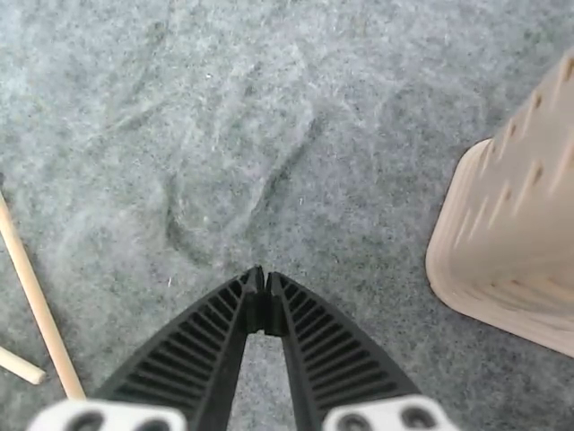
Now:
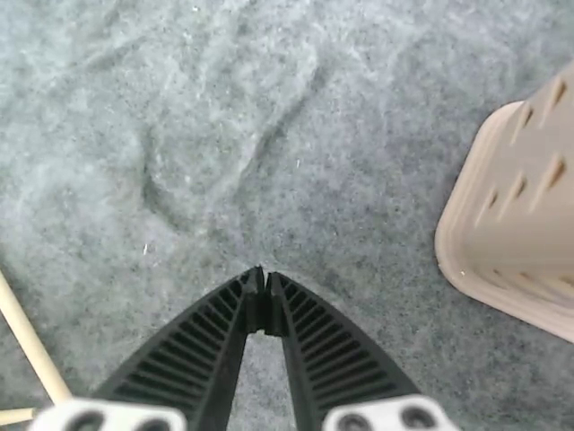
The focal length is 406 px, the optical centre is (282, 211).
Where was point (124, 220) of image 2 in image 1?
[151, 257]
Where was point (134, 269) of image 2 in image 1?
[159, 301]
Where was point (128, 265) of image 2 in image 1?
[155, 297]
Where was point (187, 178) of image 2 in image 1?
[205, 218]
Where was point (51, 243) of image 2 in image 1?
[88, 280]
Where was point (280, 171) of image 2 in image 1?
[285, 209]
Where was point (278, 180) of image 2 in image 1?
[284, 216]
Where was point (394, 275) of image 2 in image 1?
[391, 296]
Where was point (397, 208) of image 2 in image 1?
[390, 237]
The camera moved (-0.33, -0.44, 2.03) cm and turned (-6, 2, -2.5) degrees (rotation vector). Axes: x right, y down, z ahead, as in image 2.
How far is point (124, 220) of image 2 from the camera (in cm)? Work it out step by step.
Same point in image 1: (151, 257)
Lens distortion: small
Corrected for the turn = (151, 257) rotated by (6, -2, 2.5) degrees = (135, 208)
Disparity in y = 208 - 220 = -12 px
Pixels from centre = 208 - 211 = -3 px
Depth = (focal length * move down - pixels from centre * move ahead) / disparity = (406 * (-0.44) - (-3) * 2.03) / (-12) = (-178.64 - (-6.09)) / (-12) = -172.55 / (-12) = 14.4 cm
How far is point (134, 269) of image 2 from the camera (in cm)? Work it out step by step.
Same point in image 1: (159, 301)
Lens distortion: small
Corrected for the turn = (159, 301) rotated by (6, -2, 2.5) degrees = (143, 252)
Disparity in y = 252 - 269 = -17 px
Pixels from centre = 252 - 211 = 41 px
Depth = (focal length * move down - pixels from centre * move ahead) / disparity = (406 * (-0.44) - 41 * 2.03) / (-17) = (-178.64 - 83.23) / (-17) = -261.87 / (-17) = 15.4 cm
